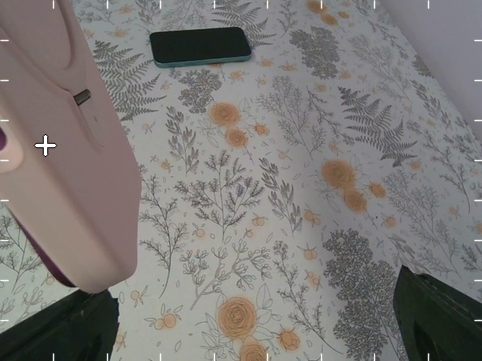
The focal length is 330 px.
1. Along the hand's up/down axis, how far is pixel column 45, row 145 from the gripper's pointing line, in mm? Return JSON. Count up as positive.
{"up_mm": 49}
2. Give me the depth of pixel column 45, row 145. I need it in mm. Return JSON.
{"value_mm": 67}
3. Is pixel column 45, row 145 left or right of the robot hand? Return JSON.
{"value": "left"}
